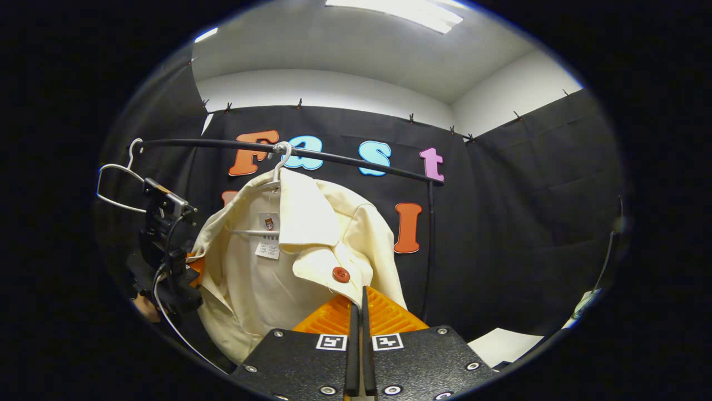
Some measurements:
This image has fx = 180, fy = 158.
larger camera distance the red button seen at 341,275 or the spot at 406,245: The spot at 406,245
3D dist the red button seen at 341,275 to the spot at 503,209: 130.3 cm
lens-to-spot at 276,218 distance: 30.0 cm
camera-to-spot at 294,332 distance: 6.8 cm
the spot at 368,142 range from camera: 107.7 cm
depth to the spot at 326,108: 109.5 cm
